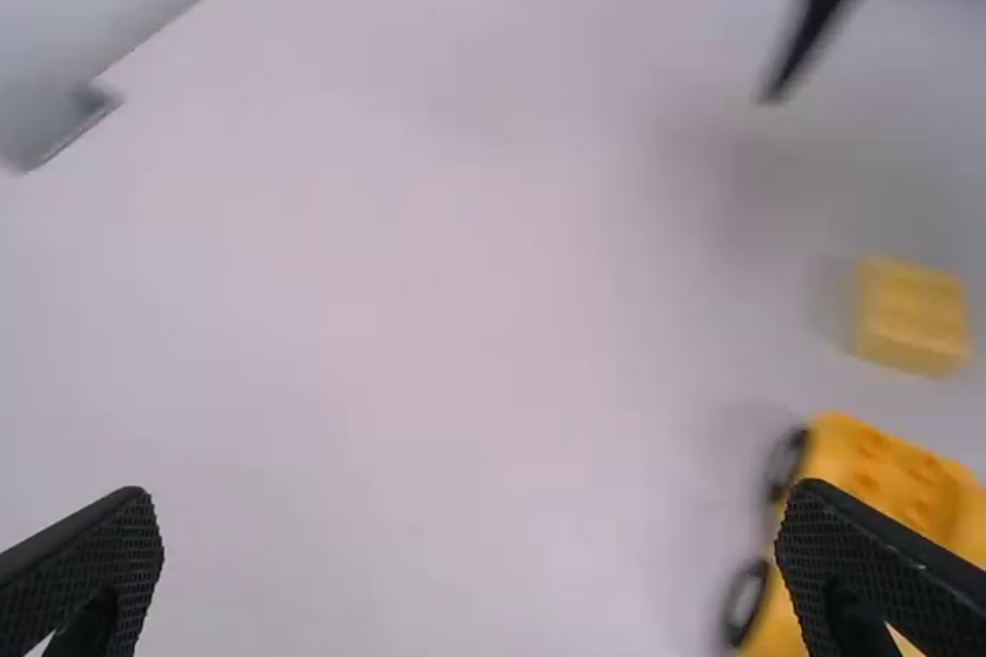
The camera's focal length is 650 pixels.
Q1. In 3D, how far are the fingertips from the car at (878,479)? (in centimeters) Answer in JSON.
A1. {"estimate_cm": 17.2}

